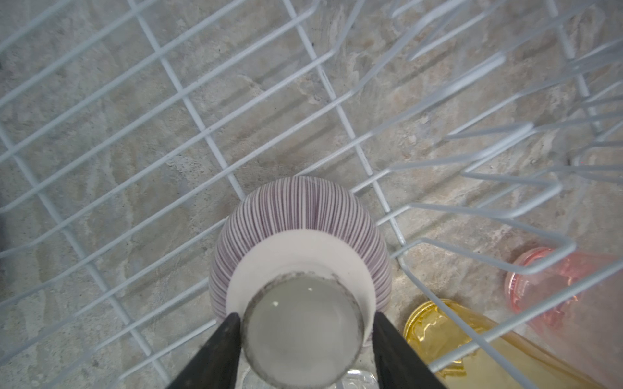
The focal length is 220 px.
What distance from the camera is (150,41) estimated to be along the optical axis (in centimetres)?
14.9

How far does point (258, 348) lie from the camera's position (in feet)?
0.287

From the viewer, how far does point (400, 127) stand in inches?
6.45

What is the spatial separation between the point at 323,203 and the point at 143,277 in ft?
0.515

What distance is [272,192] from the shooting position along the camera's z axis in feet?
0.373

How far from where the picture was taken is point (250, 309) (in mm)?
87

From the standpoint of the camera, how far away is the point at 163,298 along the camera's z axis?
0.172 metres

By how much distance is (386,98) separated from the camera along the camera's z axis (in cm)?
16.1

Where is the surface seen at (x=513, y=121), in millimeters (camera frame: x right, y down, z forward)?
(157, -56, 166)

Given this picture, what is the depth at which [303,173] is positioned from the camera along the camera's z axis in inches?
6.48

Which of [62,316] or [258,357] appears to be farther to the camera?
[62,316]

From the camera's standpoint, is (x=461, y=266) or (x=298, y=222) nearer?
(x=298, y=222)

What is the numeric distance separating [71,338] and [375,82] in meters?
0.301

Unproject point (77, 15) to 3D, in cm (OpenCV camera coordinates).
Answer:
(-15.7, -11.9, 15.0)

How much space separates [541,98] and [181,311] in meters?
0.316

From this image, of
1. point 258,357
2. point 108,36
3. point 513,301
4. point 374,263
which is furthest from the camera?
point 513,301

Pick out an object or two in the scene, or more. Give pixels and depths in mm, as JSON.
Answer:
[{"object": "upturned bowl", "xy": [303, 216], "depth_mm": 107}]

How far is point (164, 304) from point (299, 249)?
0.467 ft
